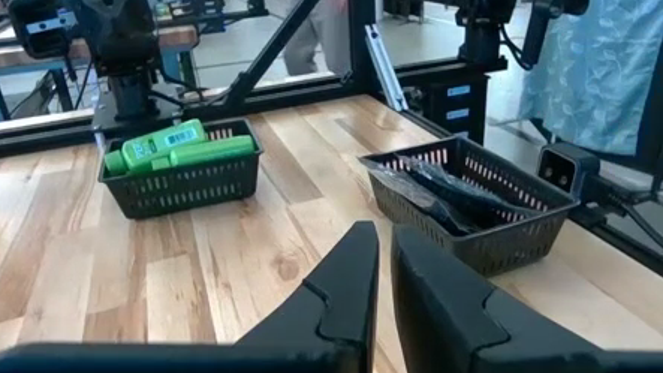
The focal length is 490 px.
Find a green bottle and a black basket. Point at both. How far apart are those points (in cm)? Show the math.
Green bottle: pixel (145, 149), depth: about 48.0 cm
Black basket: pixel (156, 193), depth: about 47.7 cm
Difference across the image: about 4.6 cm
Depth difference = 48.0 - 47.7 = 0.3 cm
Distance = sqrt(difference across the image^2 + depth difference^2) = sqrt(4.6^2 + 0.3^2) = 4.6 cm
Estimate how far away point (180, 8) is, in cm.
56.8
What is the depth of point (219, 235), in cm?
45.2
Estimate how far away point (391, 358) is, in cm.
30.7
